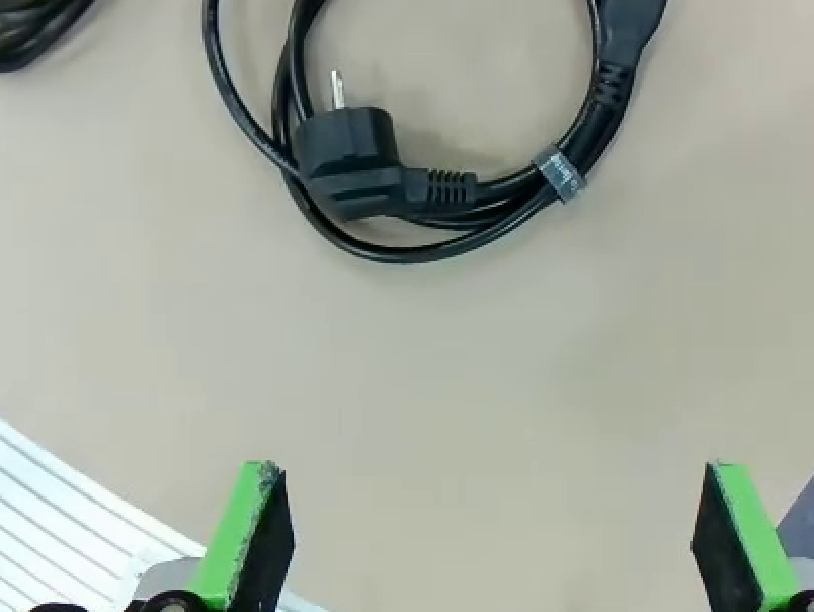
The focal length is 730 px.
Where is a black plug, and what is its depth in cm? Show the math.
Location: (355, 175)
Endpoints: (304, 119), (427, 212)
Apparent size = √((427 − 304)² + (212 − 119)²) = 154 px
True size ≈ 5.6 cm
Distance from the camera = focal length × true size ÷ apparent size = 730 × 5.6 ÷ 154 = 26.5 cm
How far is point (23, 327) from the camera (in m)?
0.315
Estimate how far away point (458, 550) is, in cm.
32.5
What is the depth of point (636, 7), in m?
0.242
